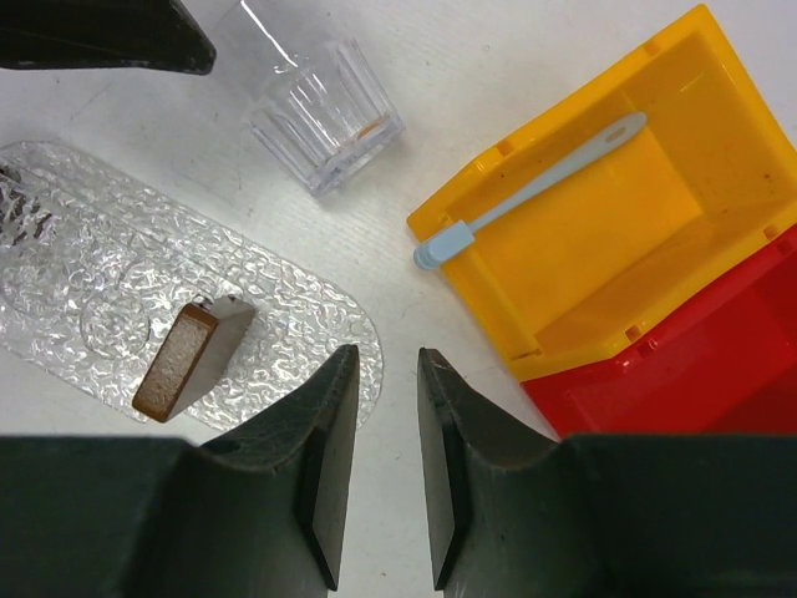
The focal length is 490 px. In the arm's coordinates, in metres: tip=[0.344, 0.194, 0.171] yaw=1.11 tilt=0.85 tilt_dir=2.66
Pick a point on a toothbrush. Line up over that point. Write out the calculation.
Toothbrush: at (457, 237)
Where the gripper would land: (381, 320)
Gap right in the image ≈ 0.038 m
Gap up in the image ≈ 0.048 m
Image right, in the arm's axes = (cos(yaw), sin(yaw)) = (cos(1.11), sin(1.11)) = (0.445, 0.896)
Image up, in the arm's axes = (-sin(yaw), cos(yaw)) = (-0.896, 0.445)
Move = gap right × image right + gap up × image up = 0.038 × (0.445, 0.896) + 0.048 × (-0.896, 0.445) = (-0.026, 0.055) m
New position = tip + move = (0.344, 0.194) + (-0.026, 0.055) = (0.318, 0.249) m
Length of the move = √((-0.026)² + 0.055²) = 0.061 m
Already lined up (within 0.02 m)? 0.061 ≥ 0.02, so no
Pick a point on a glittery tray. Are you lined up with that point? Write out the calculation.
Glittery tray: at (103, 258)
Where the gripper would land: (381, 320)
Gap right in the image ≈ -0.179 m
Gap up in the image ≈ 0.039 m
Image right, in the arm's axes = (cos(yaw), sin(yaw)) = (cos(1.11), sin(1.11)) = (0.445, 0.896)
Image up, in the arm's axes = (-sin(yaw), cos(yaw)) = (-0.896, 0.445)
Move = gap right × image right + gap up × image up = -0.179 × (0.445, 0.896) + 0.039 × (-0.896, 0.445) = (-0.115, -0.143) m
New position = tip + move = (0.344, 0.194) + (-0.115, -0.143) = (0.229, 0.051) m
Length of the move = √((-0.115)² + (-0.143)²) = 0.184 m
Lined up (within 0.02 m)? 0.184 ≥ 0.02, so no
